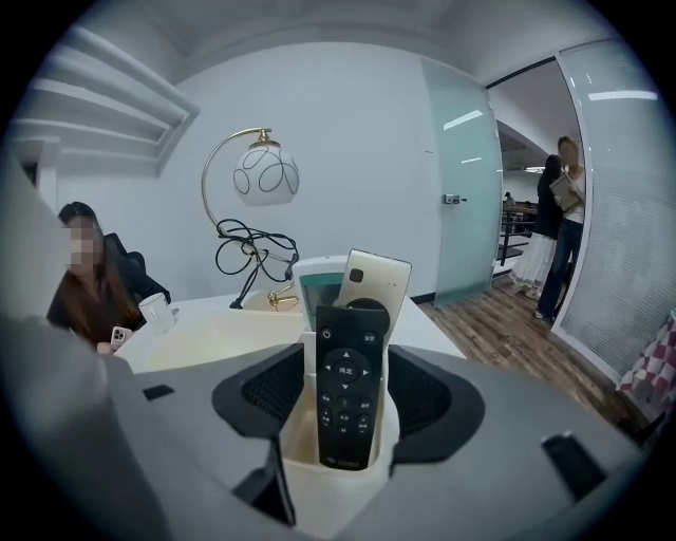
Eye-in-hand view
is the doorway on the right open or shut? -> open
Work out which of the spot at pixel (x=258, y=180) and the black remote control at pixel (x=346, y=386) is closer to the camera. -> the black remote control at pixel (x=346, y=386)
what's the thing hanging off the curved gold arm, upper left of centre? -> It's a white lampshade with dark looping lines on it.
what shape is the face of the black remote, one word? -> rectangular
